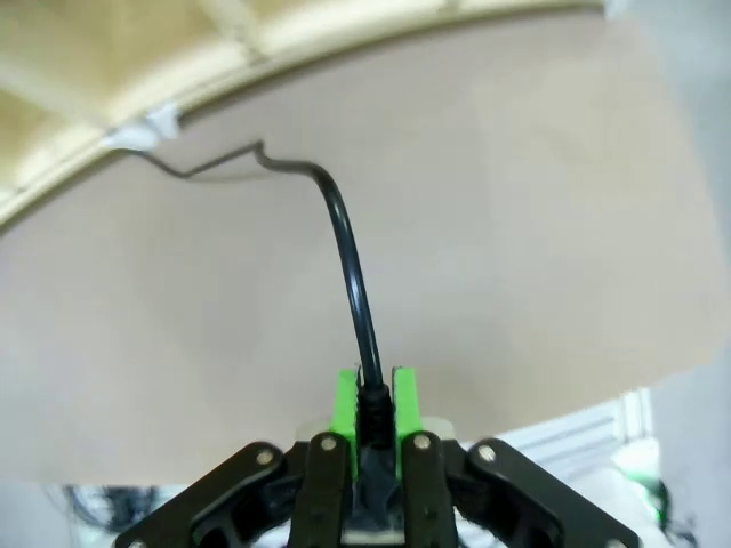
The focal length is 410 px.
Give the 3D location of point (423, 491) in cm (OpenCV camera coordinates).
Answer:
(1.3, 4.6, 8.4)

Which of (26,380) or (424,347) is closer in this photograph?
(424,347)

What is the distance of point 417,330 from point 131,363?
0.337m

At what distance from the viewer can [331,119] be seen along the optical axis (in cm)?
40.3

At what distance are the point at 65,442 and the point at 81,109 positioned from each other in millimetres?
454

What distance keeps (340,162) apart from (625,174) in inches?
11.60

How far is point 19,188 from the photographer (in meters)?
0.402

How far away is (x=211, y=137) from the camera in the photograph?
423 mm

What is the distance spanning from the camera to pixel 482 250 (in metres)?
0.380

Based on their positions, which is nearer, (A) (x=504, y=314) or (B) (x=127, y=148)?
(A) (x=504, y=314)

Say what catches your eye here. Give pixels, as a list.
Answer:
- black cable (353, 274)

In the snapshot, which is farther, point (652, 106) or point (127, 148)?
point (127, 148)

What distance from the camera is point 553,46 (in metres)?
0.368

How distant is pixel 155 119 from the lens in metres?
0.388

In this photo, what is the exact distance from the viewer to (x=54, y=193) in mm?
464

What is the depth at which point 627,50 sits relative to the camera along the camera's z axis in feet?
1.161

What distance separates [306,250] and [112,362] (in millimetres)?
290

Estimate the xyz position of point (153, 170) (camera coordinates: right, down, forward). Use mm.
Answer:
(-252, -135, 435)
